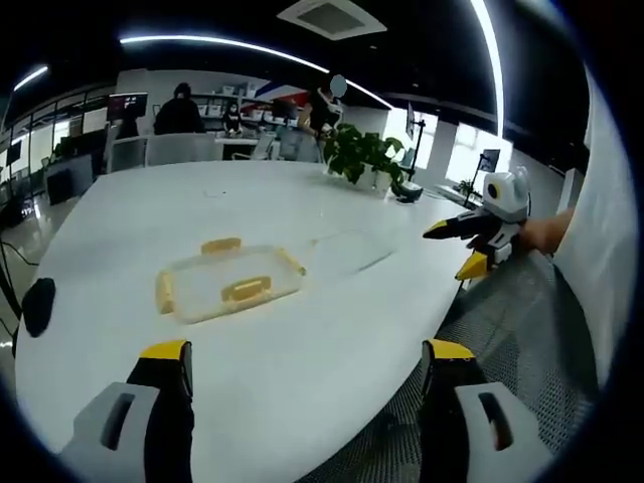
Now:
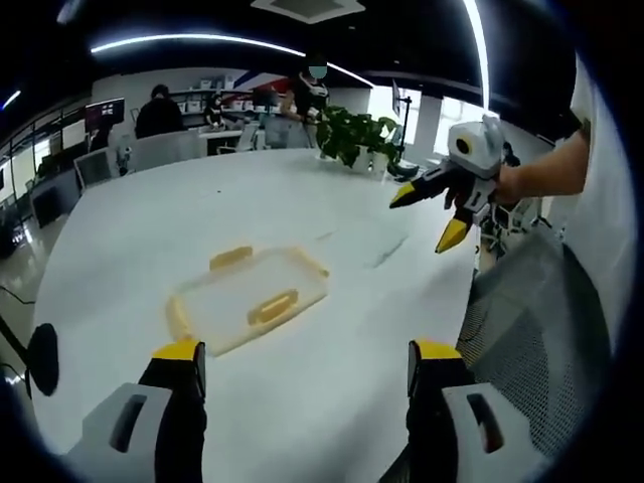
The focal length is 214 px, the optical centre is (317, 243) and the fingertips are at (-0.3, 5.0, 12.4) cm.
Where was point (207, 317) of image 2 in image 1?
[189, 290]
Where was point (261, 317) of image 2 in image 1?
[233, 295]
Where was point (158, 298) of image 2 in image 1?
[150, 270]
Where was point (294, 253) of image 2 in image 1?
[277, 250]
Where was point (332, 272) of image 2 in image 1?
[310, 271]
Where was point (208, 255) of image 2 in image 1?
[201, 241]
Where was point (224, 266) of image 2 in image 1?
[214, 252]
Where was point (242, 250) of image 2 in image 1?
[231, 240]
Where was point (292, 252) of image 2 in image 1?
[276, 249]
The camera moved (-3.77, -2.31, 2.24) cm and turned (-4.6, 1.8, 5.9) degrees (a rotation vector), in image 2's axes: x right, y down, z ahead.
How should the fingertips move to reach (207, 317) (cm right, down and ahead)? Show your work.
Same point in image 1: (189, 290)
Lens distortion: large, but it has little effect on this depth
Without the rotation = (189, 290) rotated by (4.6, -1.8, -5.9) degrees = (187, 286)
Parallax in y = 286 − 317 = -31 px
Pixels from centre = 286 − 243 = 43 px
Depth = (focal length × move down − pixels from centre × move ahead) ÷ parallax = (214 × (-2.31) − 43 × 2.24) ÷ (-31) = (-494.34 − 96.32) ÷ (-31) = -590.66 ÷ (-31) = 19.1 cm
Right of the camera ≈ -11.5 cm
Down from the camera ≈ 7.6 cm
From the fingertips = (right, down, depth) − fingertips = (-11.5, 7.6, 19.1) − (-0.3, 5.0, 12.4) = (-11.2, 2.6, 6.7) cm
If I closed now, would that point be between the fingertips? no
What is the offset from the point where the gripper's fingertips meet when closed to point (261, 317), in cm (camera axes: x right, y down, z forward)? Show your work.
Same point in image 1: (233, 295)
Lens distortion: small
Without the rotation = (233, 295) rotated by (4.6, -1.8, -5.9) degrees = (232, 286)
Parallax in y = 286 − 317 = -31 px
Pixels from centre = 286 − 243 = 43 px
Depth = (focal length × move down − pixels from centre × move ahead) ÷ parallax = (214 × (-2.31) − 43 × 2.24) ÷ (-31) = (-494.34 − 96.32) ÷ (-31) = -590.66 ÷ (-31) = 19.1 cm
Right of the camera ≈ -5.4 cm
Down from the camera ≈ 7.0 cm
From the fingertips = (right, down, depth) − fingertips = (-5.4, 7.0, 19.1) − (-0.3, 5.0, 12.4) = (-5.1, 2.0, 6.7) cm
If I closed now, would that point be between the fingertips? no
